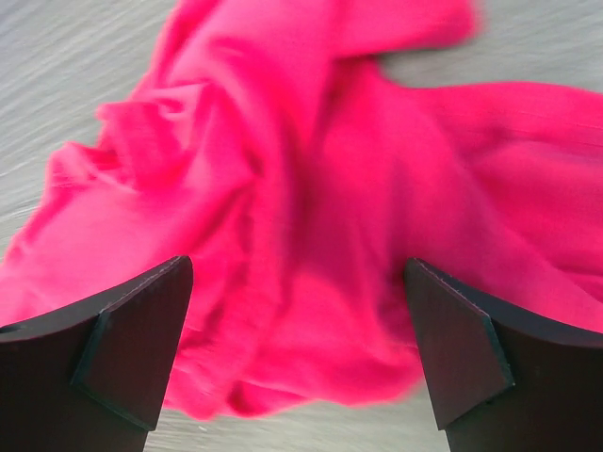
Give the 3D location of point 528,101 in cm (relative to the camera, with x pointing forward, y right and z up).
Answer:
(13.7, 8.4, 4.7)

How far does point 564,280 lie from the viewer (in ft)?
0.418

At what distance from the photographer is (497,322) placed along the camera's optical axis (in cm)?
8.3

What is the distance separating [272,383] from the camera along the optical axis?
0.606 ft

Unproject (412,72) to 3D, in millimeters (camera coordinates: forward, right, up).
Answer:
(166, 49, 69)

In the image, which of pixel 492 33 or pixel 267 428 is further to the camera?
pixel 267 428

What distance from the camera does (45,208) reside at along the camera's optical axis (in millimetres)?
207

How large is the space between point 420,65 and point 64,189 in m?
0.195

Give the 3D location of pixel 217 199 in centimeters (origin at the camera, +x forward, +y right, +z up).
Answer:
(15.4, -3.6, 1.1)

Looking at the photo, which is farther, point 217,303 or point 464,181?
point 217,303

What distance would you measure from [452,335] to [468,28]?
0.121m

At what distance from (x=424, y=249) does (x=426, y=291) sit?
0.024 m

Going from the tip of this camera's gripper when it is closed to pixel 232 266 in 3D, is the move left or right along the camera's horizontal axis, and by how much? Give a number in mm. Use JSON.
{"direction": "left", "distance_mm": 31}

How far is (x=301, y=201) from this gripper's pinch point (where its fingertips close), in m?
0.031

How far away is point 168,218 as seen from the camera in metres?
0.160

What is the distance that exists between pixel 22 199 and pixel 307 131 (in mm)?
277

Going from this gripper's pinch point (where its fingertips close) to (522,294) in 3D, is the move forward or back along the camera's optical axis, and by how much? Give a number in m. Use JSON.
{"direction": "back", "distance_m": 0.019}

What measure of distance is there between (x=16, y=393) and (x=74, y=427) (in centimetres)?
2.2

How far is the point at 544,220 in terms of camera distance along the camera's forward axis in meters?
0.132

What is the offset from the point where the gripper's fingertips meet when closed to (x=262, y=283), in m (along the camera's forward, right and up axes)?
(0.025, -0.016, -0.010)

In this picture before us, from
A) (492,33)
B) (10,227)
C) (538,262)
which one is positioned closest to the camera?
(538,262)

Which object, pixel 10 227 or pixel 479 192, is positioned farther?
pixel 10 227

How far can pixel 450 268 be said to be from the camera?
0.460 ft

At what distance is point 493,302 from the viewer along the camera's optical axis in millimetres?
97

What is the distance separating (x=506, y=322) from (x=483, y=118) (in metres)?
0.091

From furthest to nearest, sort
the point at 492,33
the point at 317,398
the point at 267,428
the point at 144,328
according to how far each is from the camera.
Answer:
the point at 267,428 > the point at 317,398 > the point at 492,33 > the point at 144,328

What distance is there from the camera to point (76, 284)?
0.180 m
